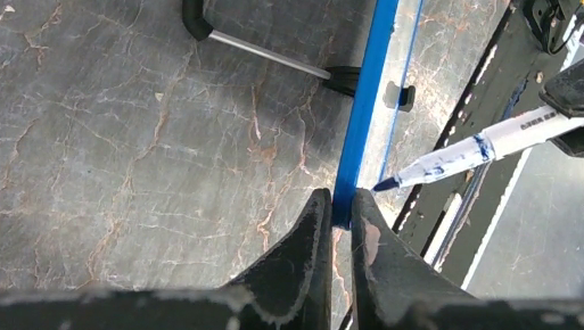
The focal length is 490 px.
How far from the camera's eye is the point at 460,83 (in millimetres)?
408

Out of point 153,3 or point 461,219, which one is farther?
point 461,219

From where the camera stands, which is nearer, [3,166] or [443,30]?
[3,166]

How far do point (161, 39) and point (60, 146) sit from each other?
2.79 inches

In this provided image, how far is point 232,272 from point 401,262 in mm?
235

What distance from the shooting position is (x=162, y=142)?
0.888 ft

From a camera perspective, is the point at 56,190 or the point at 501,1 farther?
the point at 501,1

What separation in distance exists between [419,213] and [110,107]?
259mm

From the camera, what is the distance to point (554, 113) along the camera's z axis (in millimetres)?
129

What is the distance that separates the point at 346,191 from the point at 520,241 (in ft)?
1.482

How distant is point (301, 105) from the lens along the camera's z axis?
1.041 ft

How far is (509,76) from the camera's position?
0.448 meters

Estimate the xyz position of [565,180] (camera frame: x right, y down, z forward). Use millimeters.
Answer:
(323, 19, 550)

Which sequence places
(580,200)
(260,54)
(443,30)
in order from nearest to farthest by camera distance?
(260,54) < (443,30) < (580,200)

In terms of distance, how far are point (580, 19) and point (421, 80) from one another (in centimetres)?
26.4

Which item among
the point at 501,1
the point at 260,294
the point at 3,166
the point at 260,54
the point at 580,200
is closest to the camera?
the point at 260,294

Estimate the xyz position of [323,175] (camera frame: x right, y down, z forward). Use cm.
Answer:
(2.3, 0.7, 34.0)

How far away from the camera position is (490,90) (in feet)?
1.425

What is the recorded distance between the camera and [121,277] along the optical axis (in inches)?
10.73

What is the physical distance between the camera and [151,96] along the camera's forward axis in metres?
0.263

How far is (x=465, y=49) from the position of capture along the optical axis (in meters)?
0.403

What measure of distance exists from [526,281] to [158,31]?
1.562ft

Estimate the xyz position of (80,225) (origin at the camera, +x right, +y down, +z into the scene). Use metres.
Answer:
(-0.103, 0.029, 0.256)
